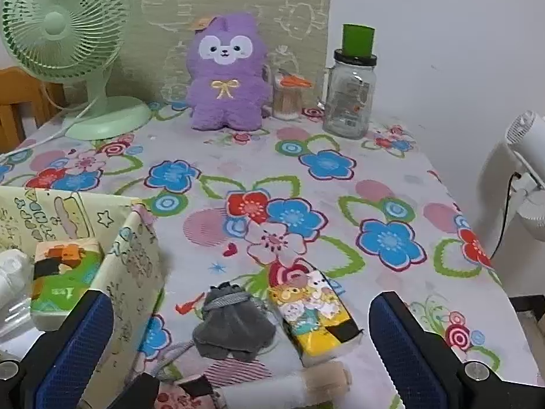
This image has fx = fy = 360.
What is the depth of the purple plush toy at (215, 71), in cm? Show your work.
Physical span ≈ 12.7 cm
Opposite edges: (188, 71), (261, 71)
Apparent span = 261 − 188 = 73 px
Distance = focal length × physical span / apparent span = 360 × 12.7 / 73 = 62.6 cm
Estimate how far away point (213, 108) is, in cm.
58.5
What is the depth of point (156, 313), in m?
0.298
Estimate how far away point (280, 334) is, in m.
0.281
